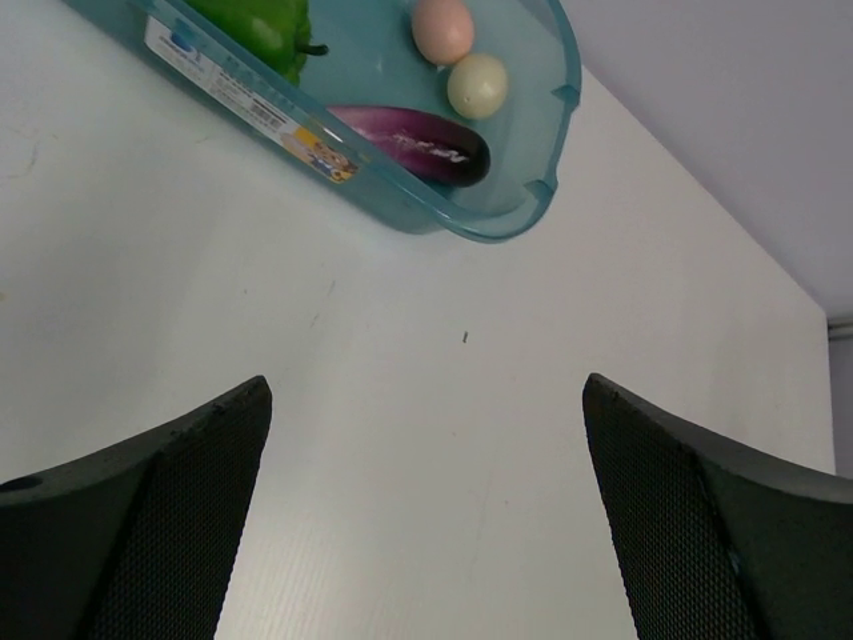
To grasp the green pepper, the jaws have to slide left.
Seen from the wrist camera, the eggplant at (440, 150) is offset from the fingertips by 11 mm to the right.
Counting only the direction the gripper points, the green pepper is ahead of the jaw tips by 206 mm.
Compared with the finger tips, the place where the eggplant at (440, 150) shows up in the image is higher.
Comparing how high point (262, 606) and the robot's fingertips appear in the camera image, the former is lower.
